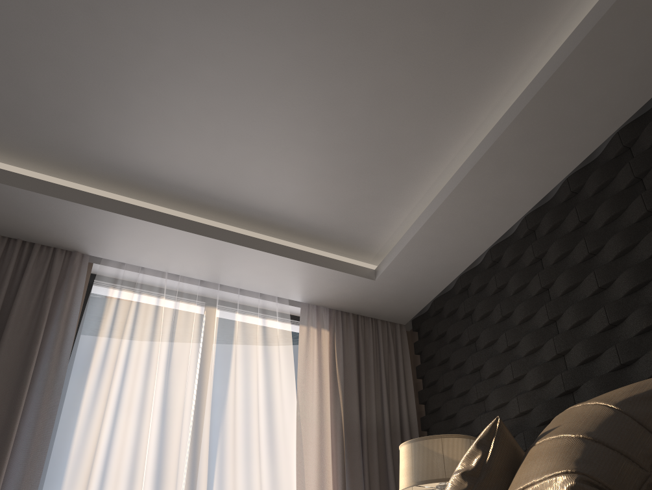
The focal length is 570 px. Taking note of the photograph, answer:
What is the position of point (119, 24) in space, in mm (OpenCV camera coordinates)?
(-874, -942, 2542)

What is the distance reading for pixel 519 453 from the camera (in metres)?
1.69

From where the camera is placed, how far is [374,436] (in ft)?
13.5

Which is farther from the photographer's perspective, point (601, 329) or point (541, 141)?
point (541, 141)

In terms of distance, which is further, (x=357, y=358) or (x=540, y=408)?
(x=357, y=358)

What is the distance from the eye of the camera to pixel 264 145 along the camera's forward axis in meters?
3.18

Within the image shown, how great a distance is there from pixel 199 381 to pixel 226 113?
1767 mm

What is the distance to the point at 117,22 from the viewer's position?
2535 millimetres

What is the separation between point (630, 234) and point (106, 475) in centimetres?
302

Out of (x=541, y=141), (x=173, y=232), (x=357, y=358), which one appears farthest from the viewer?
(x=357, y=358)

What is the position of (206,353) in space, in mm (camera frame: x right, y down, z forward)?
(-775, 708, 3858)

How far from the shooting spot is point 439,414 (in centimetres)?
406

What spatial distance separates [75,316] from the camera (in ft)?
11.8

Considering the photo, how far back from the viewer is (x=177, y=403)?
142 inches

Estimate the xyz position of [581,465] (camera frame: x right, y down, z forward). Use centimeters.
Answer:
(62, 54, 133)

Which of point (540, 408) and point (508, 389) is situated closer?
point (540, 408)

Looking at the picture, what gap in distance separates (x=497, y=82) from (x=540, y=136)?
36 cm

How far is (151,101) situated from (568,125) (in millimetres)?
2077

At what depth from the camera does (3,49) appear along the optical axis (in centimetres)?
268

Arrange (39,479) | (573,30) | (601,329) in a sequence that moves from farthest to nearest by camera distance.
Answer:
(39,479)
(601,329)
(573,30)

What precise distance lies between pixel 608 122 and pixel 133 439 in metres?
3.13

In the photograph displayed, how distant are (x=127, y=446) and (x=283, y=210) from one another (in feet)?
5.37

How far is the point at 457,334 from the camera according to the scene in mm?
3954
